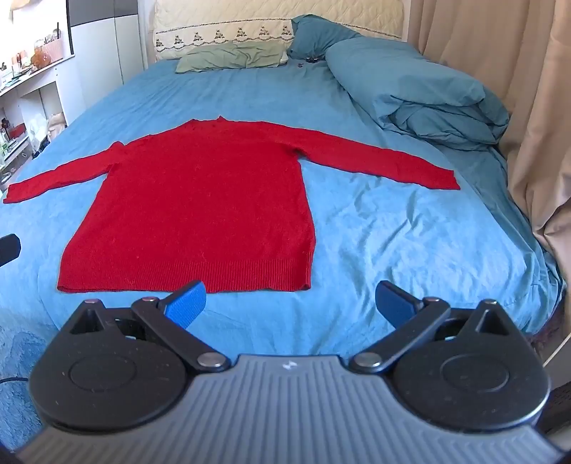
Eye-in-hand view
How far away from the viewer does pixel <80, 134> sit? Report lengths in cm.
69.8 centimetres
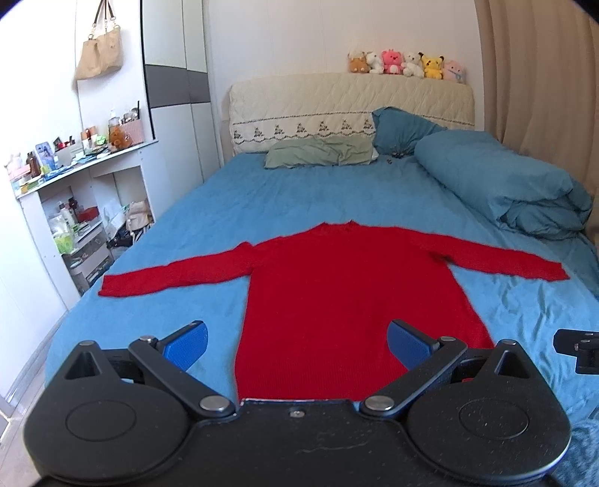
How far away from the viewer does pixel <431, 81> sit? Report lengths in cm.
149.2 centimetres
